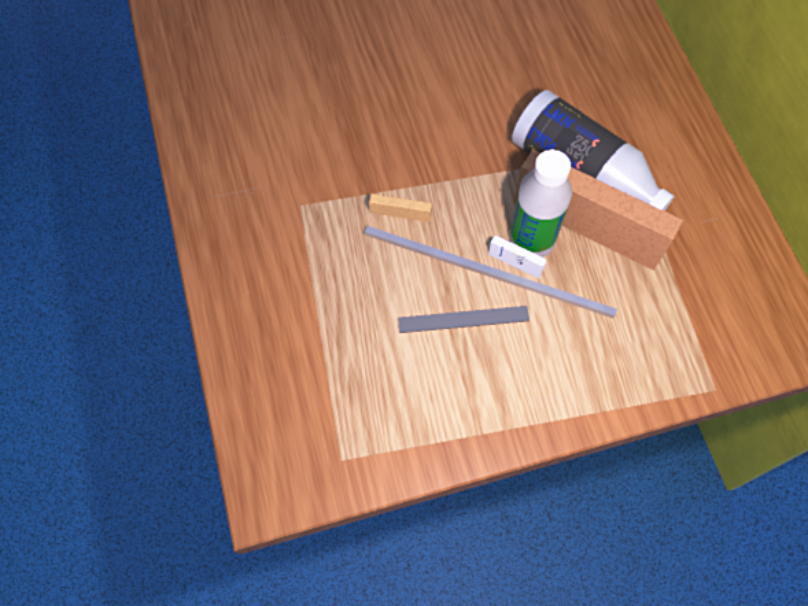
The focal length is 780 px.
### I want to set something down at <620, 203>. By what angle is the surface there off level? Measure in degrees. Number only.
1

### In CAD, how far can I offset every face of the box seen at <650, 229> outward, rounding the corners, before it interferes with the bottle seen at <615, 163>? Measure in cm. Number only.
0.5

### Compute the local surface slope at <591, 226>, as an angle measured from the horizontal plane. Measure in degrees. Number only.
90

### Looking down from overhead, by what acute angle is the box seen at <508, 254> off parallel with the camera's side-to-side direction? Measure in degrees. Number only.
29

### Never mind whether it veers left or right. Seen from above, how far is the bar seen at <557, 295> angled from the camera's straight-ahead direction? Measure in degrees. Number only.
68

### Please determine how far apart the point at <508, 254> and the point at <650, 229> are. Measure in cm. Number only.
13.8

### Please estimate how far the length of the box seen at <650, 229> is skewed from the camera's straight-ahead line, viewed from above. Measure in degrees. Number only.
58

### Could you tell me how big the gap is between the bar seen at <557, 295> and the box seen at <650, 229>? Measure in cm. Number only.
6.1

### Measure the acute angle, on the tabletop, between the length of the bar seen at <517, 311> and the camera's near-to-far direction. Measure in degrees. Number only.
86

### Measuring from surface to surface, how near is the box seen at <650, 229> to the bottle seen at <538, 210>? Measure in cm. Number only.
0.5

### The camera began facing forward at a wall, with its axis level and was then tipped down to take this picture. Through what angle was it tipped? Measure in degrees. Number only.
65

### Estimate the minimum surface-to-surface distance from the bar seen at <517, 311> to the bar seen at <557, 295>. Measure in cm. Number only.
1.8

